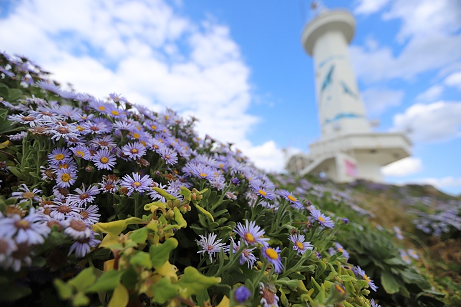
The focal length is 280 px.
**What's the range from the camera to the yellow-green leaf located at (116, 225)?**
approx. 260 mm

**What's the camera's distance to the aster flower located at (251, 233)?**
approx. 300 mm

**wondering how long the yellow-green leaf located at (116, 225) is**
approx. 49 mm

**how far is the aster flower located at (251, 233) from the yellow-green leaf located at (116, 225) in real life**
approx. 136 mm

